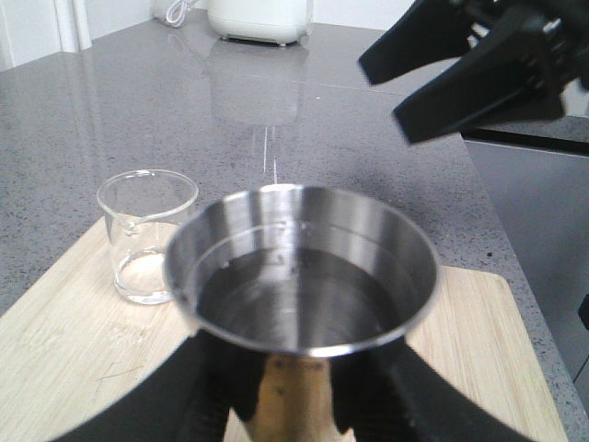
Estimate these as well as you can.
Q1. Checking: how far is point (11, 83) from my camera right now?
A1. about 59.7 centimetres

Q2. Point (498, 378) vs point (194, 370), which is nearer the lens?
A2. point (194, 370)

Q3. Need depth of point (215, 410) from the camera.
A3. about 9.4 centimetres

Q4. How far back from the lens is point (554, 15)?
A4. about 19.0 centimetres

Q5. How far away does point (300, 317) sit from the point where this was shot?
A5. about 10.4 centimetres

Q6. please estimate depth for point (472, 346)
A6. about 24.2 centimetres

